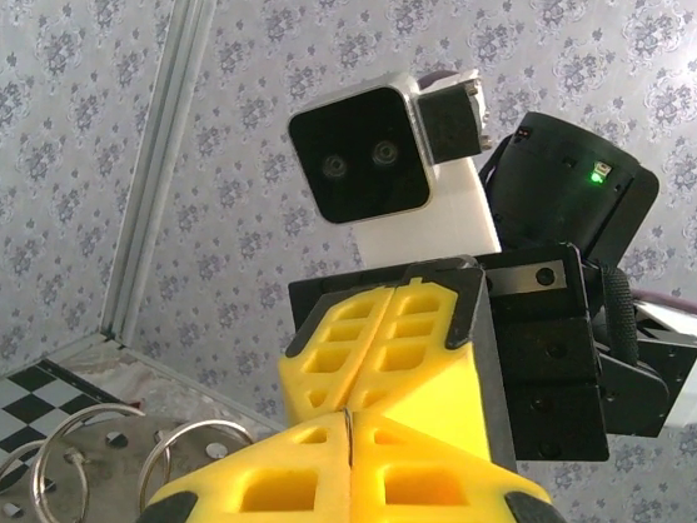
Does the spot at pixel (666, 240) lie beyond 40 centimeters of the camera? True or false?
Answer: true
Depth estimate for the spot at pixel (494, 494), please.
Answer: 6.3 centimeters
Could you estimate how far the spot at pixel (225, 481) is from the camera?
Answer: 6.7 centimeters
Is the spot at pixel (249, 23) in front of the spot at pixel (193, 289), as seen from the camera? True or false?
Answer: true
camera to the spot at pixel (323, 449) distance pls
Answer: 7.5 centimeters
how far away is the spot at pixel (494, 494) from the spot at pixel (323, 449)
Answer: 2.6 centimeters
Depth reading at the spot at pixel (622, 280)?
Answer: 24.0 centimeters
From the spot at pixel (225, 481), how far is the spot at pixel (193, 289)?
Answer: 79.7 centimeters
